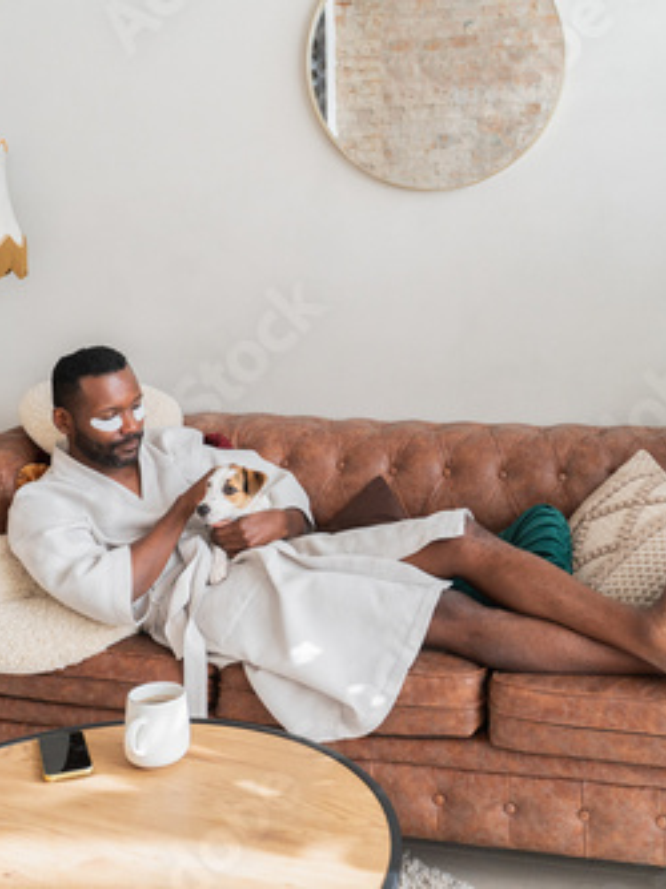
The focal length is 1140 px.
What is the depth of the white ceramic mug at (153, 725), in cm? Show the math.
Edge pixels: (156, 681), (156, 769)
True size ≈ 12.7 cm
Apparent size = 769 − 681 = 88 px
Depth = focal length × true size ÷ apparent size = 1140 × 12.7 ÷ 88 = 164.5 cm
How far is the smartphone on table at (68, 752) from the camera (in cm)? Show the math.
Edge pixels: (40, 759), (89, 752)
True size ≈ 7.5 cm
Apparent size = √((89 − 40)² + (759 − 752)²) = 49 px
Depth = focal length × true size ÷ apparent size = 1140 × 7.5 ÷ 49 = 174.5 cm
